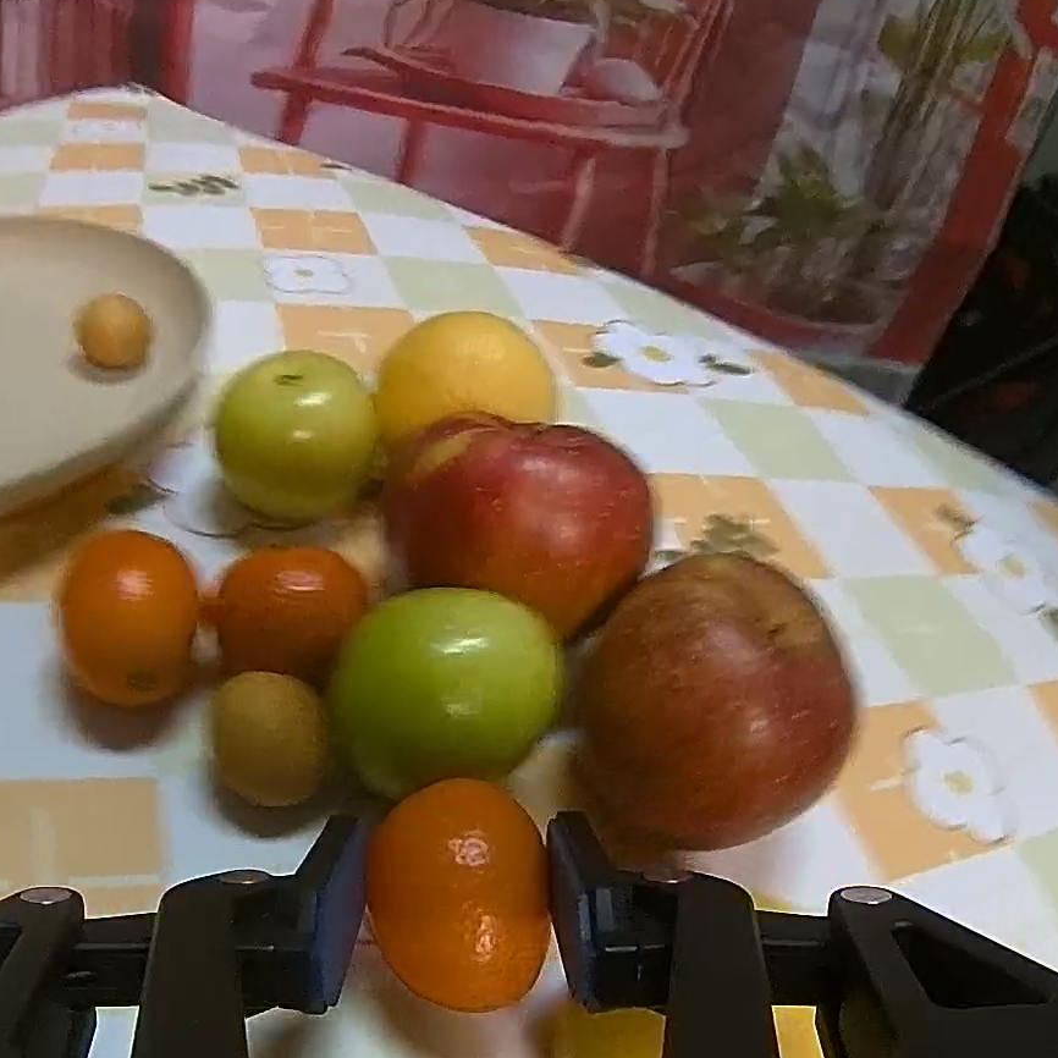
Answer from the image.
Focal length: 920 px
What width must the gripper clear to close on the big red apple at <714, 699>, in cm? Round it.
approx. 6 cm
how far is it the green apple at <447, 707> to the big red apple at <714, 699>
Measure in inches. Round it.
approx. 2 in
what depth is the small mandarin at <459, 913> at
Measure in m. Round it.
approx. 0.13 m
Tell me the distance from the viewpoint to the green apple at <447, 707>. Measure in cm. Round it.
approx. 18 cm
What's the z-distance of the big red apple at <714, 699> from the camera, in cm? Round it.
approx. 17 cm
